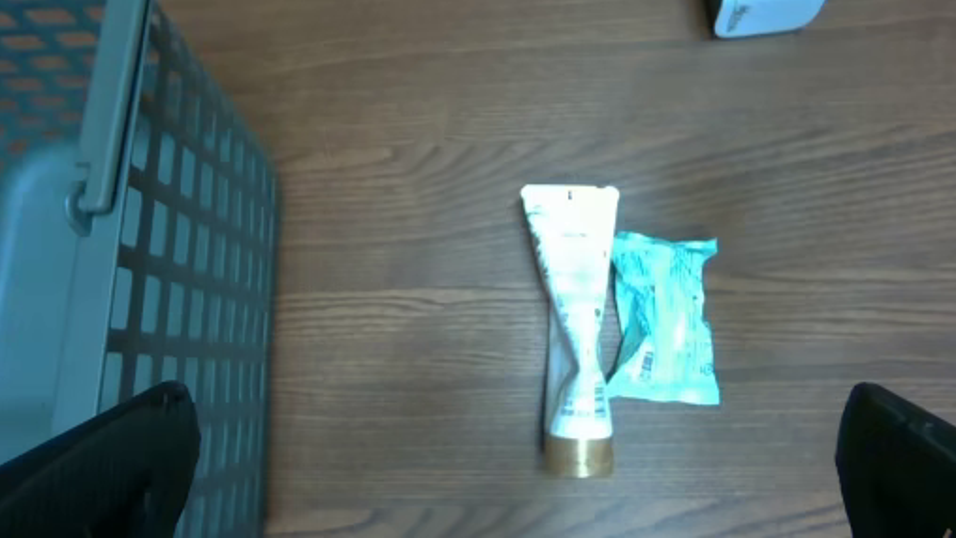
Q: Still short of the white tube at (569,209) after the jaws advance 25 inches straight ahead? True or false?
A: False
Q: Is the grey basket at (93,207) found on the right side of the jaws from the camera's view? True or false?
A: False
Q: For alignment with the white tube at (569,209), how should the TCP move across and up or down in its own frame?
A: Move the gripper 4.7 centimeters to the right and 14.1 centimeters down.
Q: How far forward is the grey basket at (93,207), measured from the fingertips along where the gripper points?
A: 13.1 centimeters in the pointing direction.
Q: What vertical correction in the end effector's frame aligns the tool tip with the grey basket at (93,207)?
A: Go 3.0 centimeters down.
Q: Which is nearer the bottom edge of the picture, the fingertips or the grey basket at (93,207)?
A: The fingertips are closer to the bottom edge than the grey basket at (93,207).
